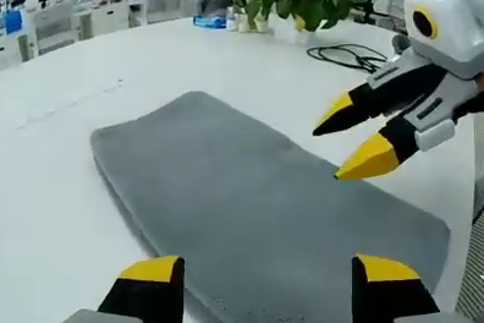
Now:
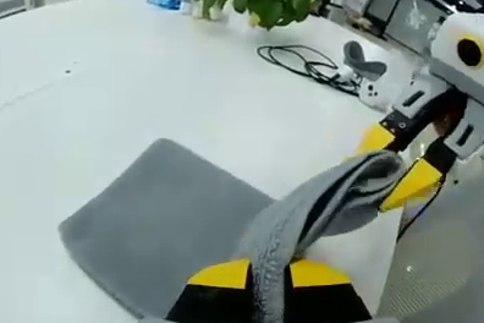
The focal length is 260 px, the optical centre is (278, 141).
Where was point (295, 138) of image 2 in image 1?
hidden
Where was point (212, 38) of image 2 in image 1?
[260, 47]
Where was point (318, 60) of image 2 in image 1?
[370, 55]
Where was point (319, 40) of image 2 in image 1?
[368, 38]
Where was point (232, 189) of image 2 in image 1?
[288, 168]
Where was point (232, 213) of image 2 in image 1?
[288, 191]
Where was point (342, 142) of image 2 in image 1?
hidden
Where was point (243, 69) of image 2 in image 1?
[295, 68]
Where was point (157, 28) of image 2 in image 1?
[204, 44]
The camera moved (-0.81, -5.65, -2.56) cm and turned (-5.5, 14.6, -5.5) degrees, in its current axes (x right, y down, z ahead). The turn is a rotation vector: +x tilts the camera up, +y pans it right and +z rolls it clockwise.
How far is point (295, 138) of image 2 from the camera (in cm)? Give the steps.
Same point in image 1: hidden, so can't triangulate
Estimated depth ≈ 42.4 cm
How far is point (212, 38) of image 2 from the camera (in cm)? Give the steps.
Same point in image 1: (260, 47)
Lens distortion: too large to triangulate
Estimated depth ≈ 64.8 cm
